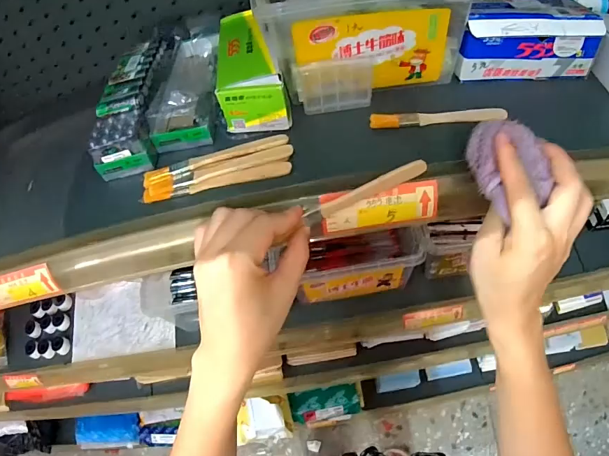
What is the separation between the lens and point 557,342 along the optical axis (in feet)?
4.00

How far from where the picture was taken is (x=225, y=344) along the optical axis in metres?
0.29

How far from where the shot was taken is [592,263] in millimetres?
653

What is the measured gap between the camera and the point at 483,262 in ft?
0.96

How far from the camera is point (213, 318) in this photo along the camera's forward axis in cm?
29.2

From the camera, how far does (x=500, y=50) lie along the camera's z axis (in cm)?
37.0

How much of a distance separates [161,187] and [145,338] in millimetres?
382

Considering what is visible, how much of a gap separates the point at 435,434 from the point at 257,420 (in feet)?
2.13

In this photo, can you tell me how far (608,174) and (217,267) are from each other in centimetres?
35.8

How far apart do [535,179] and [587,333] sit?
1.36m

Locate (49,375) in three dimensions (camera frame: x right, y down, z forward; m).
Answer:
(-0.460, 0.242, 0.635)

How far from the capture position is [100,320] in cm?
67.3

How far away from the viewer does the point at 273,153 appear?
0.37m

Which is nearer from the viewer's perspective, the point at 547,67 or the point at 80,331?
the point at 547,67

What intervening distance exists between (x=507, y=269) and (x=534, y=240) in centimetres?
3.1

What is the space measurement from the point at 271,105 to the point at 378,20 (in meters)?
0.12

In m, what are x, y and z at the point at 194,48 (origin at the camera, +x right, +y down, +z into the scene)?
(-0.136, -0.225, 0.486)

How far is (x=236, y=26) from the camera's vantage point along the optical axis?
0.41 metres

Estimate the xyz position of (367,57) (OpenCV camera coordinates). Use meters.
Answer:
(0.054, -0.156, 0.365)
